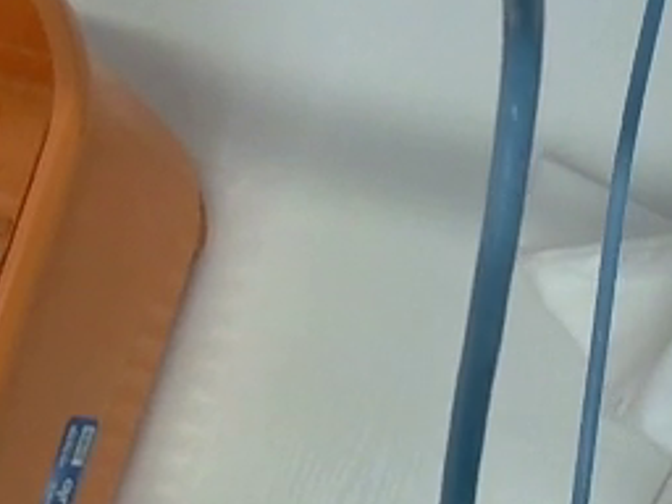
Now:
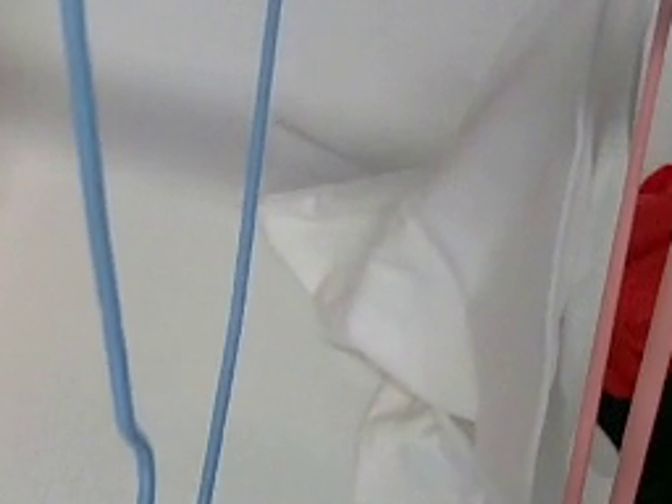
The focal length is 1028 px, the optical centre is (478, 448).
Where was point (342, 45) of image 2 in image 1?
[627, 58]
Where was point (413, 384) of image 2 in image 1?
out of view
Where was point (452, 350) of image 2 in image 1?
out of view
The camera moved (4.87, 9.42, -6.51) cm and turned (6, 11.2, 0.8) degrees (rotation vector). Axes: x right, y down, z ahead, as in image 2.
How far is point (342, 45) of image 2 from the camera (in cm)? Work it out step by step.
Match in image 1: (627, 58)
Lens distortion: small
Without the rotation = (627, 58) rotated by (-6, -11.2, -0.8) degrees = (419, 179)
Shift in y = 179 - 45 = 134 px
Pixels from centre = 179 - 448 = -269 px
Depth = (focal length · move down - pixels from centre · move ahead) / shift = (1028 · 9.42 - (-269) · (-6.51)) / 134 = (9683.76 - 1751.19) / 134 = 7932.57 / 134 = 59.2 cm
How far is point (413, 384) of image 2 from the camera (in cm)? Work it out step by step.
Match in image 1: out of view, so can't triangulate
Depth by eye ≈ 52.0 cm
